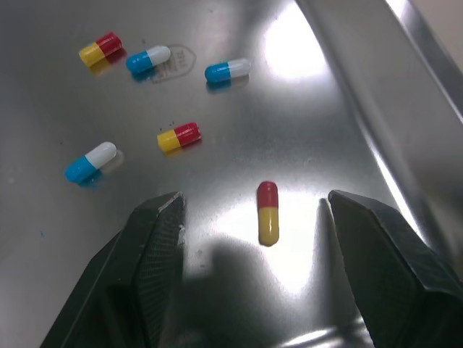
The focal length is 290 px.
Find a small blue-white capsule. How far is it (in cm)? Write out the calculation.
Pixel: (89, 163)
Opposite edges: (68, 179), (115, 146)
Size in the image = √((115 - 68)² + (179 - 146)²) = 57 px
True size ≈ 2.1 cm
Distance from the camera = focal length × true size / size in the image = 290 × 2.1 / 57 = 10.7 cm
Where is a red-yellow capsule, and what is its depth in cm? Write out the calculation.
Pixel: (268, 191)
Opposite edges: (267, 181), (269, 246)
Size in the image = √((269 - 267)² + (246 - 181)²) = 65 px
True size ≈ 2.3 cm
Distance from the camera = focal length × true size / size in the image = 290 × 2.3 / 65 = 10.3 cm
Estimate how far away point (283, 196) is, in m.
0.108
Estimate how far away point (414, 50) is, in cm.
12.2
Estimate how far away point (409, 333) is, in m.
0.061
